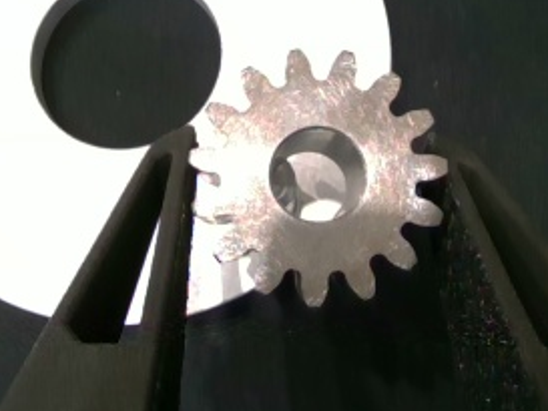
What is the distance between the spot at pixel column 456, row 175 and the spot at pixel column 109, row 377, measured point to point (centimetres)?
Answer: That's roughly 6.1 centimetres.
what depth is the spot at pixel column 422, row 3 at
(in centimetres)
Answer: Depth: 17.3 centimetres.
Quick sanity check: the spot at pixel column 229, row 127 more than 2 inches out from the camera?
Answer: Yes.
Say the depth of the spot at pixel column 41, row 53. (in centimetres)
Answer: About 16.9 centimetres.
